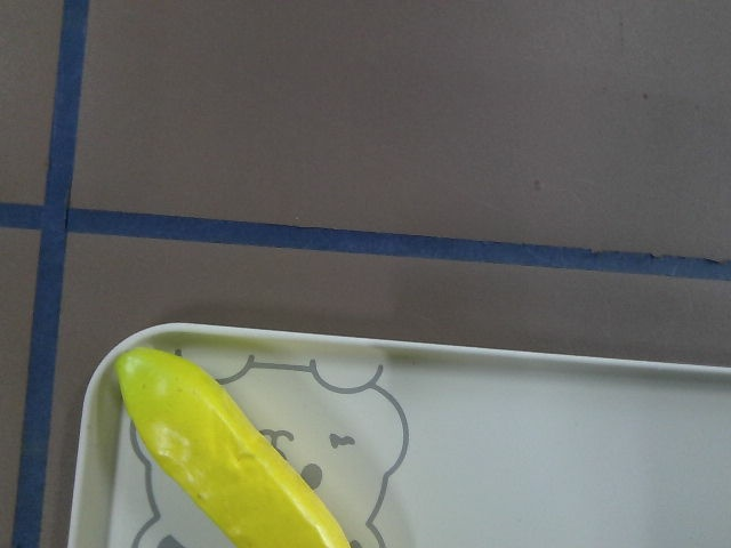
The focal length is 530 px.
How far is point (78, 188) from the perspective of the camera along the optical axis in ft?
0.711

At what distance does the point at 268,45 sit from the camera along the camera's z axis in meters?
0.231

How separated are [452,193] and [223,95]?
10.8 cm

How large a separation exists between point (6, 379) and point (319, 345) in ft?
0.407

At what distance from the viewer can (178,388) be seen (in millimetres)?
191

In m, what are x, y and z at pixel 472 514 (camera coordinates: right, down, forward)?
(0.046, 0.103, 0.230)

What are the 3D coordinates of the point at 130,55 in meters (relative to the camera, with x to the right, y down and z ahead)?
(-0.099, -0.093, 0.222)

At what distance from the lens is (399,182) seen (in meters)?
0.236

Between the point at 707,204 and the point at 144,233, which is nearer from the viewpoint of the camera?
the point at 144,233

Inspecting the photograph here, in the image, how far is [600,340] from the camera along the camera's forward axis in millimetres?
245

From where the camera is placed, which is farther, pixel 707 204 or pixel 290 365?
pixel 707 204

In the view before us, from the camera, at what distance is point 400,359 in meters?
0.229

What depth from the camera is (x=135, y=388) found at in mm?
191

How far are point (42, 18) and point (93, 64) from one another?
2.8 cm

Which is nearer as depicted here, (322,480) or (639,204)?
(322,480)

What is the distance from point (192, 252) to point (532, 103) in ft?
0.549

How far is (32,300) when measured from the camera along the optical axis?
21.2cm

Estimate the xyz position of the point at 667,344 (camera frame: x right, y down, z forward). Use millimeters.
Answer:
(142, 32, 249)

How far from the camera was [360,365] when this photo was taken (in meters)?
0.227

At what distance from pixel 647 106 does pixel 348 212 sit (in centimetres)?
15.4

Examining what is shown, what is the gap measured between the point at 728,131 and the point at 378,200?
0.179 metres
